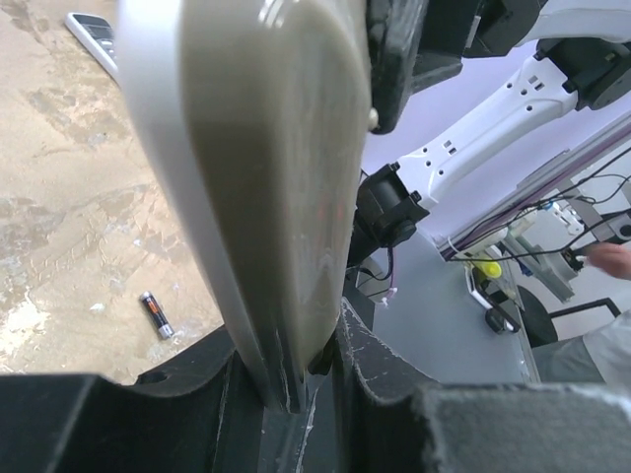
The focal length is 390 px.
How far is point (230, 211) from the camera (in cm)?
5.6
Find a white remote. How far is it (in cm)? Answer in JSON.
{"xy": [93, 30], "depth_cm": 46.1}
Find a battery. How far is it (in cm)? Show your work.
Position in the image: (148, 301)
Opposite edges: (143, 293), (169, 337)
Apparent size = √((169 − 143)² + (337 − 293)²) = 51 px
Physical size ≈ 4.4 cm
Distance from the camera = focal length × physical size / apparent size = 390 × 4.4 / 51 = 33.6 cm
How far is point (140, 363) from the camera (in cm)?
29.5
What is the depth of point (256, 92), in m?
0.045
